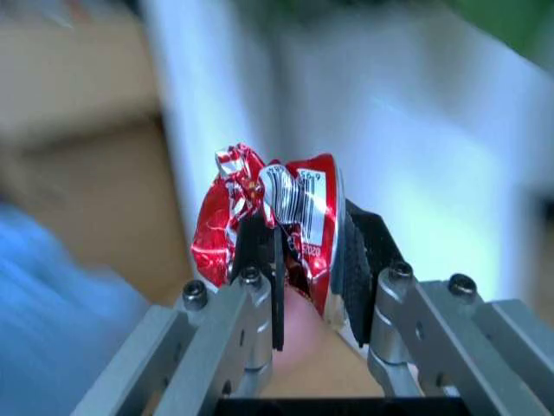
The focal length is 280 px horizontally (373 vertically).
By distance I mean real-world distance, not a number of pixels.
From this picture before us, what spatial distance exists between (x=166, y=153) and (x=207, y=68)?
0.21 meters

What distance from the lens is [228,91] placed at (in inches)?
23.38

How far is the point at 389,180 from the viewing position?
384 mm

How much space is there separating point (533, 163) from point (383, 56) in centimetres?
19.4

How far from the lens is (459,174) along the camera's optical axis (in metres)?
0.34

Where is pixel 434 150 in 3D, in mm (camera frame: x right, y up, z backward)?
(197, 56, -340)

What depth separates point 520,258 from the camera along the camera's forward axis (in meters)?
0.35

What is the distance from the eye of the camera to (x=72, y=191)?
57.2 centimetres

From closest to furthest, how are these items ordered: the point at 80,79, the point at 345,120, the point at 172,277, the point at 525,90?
1. the point at 525,90
2. the point at 345,120
3. the point at 80,79
4. the point at 172,277

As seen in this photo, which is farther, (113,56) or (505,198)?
(113,56)

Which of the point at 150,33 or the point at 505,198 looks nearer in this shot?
the point at 505,198

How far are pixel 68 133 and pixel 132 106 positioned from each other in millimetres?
130

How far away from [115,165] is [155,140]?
96 mm

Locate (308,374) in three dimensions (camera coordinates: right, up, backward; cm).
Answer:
(6.6, -23.6, -53.4)

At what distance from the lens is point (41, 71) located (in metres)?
0.51

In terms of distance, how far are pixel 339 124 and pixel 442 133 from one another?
0.479ft

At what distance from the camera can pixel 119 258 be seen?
0.64 meters

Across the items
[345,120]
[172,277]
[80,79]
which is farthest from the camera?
[172,277]

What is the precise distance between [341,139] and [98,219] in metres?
0.53

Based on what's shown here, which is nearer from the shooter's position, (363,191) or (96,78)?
(363,191)

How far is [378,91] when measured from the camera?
0.36 m

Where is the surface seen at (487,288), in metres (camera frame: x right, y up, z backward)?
(0.281, -0.076, -0.362)

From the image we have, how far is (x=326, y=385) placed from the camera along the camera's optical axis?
0.52 meters
